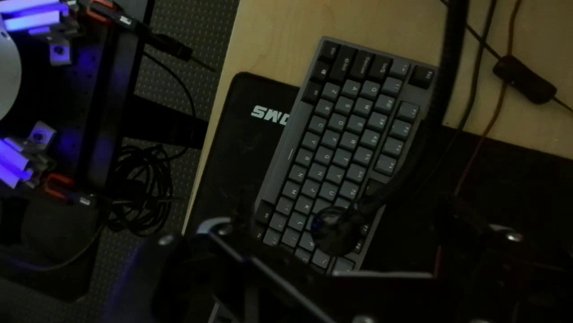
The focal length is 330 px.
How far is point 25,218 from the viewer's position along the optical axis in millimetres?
498

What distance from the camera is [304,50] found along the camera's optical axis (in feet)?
1.24

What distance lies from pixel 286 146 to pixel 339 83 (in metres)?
0.09

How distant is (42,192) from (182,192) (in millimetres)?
713

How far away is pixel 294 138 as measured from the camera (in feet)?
1.15

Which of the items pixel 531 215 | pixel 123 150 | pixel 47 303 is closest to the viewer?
pixel 531 215

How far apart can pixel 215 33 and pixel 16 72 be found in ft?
2.94

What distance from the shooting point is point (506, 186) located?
1.059 feet

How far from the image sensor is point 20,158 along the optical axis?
437 millimetres

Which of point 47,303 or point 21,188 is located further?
point 47,303

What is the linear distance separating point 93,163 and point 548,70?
0.56 meters

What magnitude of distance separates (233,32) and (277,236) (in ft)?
0.81

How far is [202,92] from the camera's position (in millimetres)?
1237

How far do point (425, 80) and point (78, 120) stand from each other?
1.512 ft

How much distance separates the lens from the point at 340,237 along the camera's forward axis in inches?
12.66

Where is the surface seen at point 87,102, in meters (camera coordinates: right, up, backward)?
(-0.283, 0.086, -0.470)

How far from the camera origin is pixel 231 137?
0.39 meters

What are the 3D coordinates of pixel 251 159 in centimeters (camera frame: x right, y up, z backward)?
(-4.1, 0.4, -38.5)

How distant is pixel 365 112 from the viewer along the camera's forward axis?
328 millimetres

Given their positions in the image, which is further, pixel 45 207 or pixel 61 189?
pixel 45 207

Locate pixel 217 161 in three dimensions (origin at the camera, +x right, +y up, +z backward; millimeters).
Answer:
(-82, 2, -395)

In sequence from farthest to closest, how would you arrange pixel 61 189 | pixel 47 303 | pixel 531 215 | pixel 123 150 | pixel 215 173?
1. pixel 47 303
2. pixel 123 150
3. pixel 61 189
4. pixel 215 173
5. pixel 531 215

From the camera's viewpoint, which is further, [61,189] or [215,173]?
[61,189]
